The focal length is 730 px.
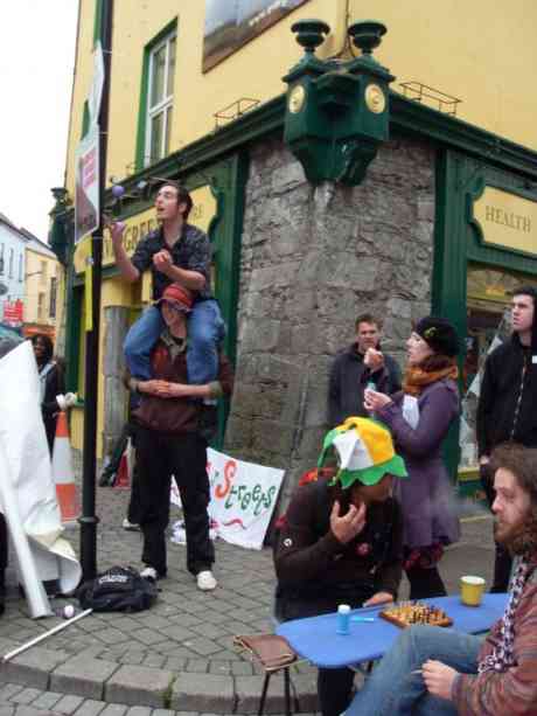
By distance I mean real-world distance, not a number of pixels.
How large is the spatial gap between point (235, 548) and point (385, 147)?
12.2 feet

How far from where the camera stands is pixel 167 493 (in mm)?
4613

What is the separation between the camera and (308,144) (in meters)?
5.88

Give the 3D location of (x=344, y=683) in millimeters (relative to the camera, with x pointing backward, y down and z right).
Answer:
(-2732, 1224, 287)

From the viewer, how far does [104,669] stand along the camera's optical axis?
11.2ft

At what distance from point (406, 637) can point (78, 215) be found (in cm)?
324

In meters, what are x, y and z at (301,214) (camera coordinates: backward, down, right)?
(-6.34, -1.25, 0.29)

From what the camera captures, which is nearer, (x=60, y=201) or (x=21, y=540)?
(x=21, y=540)

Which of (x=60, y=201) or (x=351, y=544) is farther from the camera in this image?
(x=60, y=201)

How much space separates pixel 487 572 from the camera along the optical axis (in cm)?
538

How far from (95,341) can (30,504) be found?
3.34 ft

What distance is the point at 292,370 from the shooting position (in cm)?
626

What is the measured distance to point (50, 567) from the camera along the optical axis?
13.9 feet

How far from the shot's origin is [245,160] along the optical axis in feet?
23.8

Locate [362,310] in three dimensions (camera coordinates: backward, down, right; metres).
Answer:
(-6.30, -0.42, 0.81)

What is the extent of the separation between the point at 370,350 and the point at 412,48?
370cm

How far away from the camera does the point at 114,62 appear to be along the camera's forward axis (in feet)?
36.3

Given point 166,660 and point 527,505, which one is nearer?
point 527,505

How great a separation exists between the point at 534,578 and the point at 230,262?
5495 mm

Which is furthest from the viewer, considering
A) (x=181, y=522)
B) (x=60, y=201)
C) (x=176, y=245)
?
(x=60, y=201)

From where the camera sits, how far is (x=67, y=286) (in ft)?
41.1

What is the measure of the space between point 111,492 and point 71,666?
4.49 meters

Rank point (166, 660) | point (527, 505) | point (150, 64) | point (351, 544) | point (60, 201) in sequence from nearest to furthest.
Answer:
point (527, 505) < point (351, 544) < point (166, 660) < point (150, 64) < point (60, 201)
